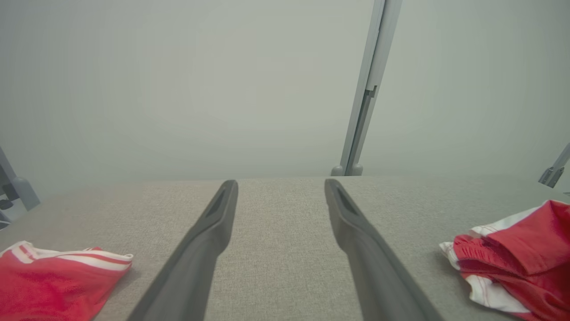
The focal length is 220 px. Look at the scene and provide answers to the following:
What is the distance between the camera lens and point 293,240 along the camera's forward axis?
10.68 inches

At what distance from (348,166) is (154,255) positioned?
2.162 feet

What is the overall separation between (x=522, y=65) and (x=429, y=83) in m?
0.350

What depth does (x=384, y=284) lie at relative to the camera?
0.194 ft

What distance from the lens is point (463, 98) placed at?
0.699m

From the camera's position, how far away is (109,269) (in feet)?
0.618

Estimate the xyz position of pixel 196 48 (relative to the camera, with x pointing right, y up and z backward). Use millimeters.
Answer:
(-210, 290, -508)

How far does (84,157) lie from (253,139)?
0.461m

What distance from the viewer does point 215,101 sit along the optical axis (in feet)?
1.883

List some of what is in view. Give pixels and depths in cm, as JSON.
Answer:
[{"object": "garment", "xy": [517, 268], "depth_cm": 20.0}]

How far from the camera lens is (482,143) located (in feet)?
2.629

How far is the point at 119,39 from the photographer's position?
0.468 metres

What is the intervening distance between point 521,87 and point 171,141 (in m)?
1.156

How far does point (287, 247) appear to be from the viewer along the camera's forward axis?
260 mm

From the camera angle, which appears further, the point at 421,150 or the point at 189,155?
the point at 421,150

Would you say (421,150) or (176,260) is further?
(421,150)

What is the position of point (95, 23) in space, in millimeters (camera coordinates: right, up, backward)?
(-410, 318, -445)

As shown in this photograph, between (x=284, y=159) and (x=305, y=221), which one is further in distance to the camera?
(x=284, y=159)
